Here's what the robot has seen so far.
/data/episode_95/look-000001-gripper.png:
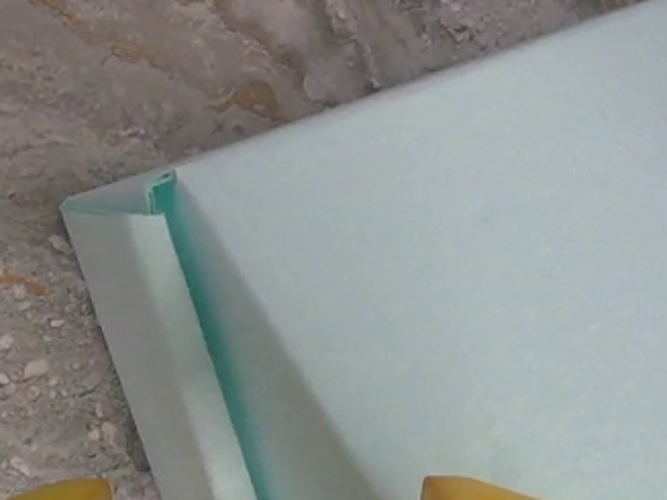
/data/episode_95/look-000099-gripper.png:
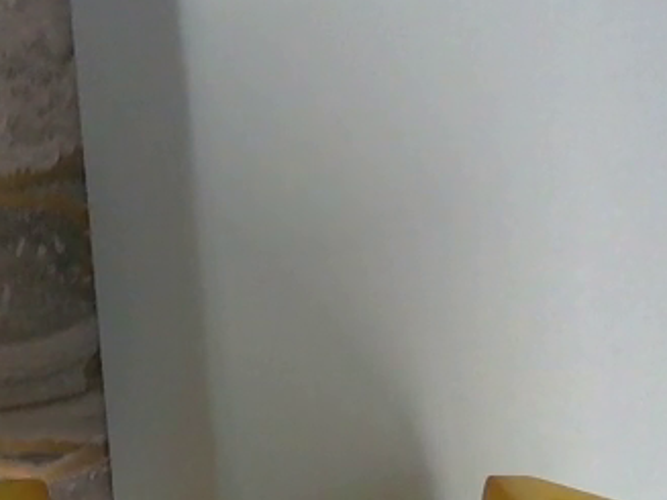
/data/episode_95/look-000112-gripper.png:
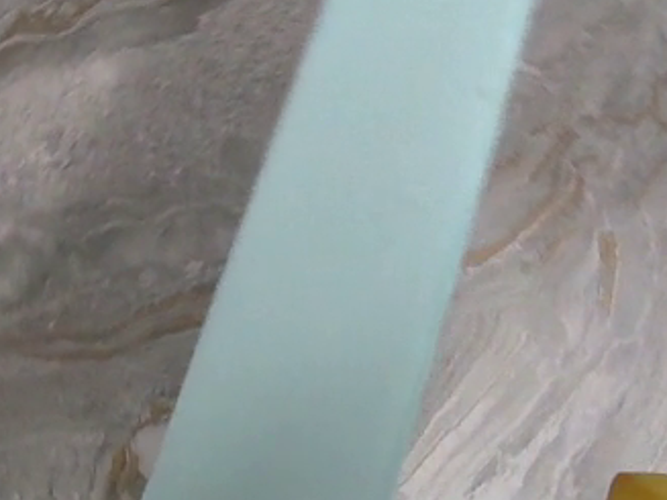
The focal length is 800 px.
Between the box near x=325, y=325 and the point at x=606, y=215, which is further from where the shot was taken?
the point at x=606, y=215

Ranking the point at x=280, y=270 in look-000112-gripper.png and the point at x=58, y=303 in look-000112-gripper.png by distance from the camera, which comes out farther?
the point at x=58, y=303 in look-000112-gripper.png

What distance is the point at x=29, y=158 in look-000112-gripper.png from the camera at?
0.262 m

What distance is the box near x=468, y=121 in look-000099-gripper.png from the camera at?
0.097 m

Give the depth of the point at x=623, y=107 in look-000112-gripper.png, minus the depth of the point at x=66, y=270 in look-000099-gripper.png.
0.158 m

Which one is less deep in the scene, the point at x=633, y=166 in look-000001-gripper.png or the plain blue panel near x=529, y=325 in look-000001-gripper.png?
the plain blue panel near x=529, y=325 in look-000001-gripper.png

